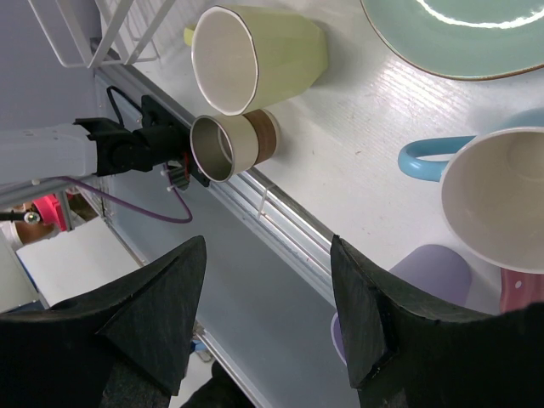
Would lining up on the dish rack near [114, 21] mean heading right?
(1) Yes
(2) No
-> 2
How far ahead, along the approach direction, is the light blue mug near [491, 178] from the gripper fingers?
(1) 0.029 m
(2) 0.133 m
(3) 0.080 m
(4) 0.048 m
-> 3
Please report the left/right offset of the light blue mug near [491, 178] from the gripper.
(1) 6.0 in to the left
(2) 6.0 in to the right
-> 2
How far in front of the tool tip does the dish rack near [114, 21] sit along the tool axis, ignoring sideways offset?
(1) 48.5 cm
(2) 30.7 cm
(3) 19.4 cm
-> 2
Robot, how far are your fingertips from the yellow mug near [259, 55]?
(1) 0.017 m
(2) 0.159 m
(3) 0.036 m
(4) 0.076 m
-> 2
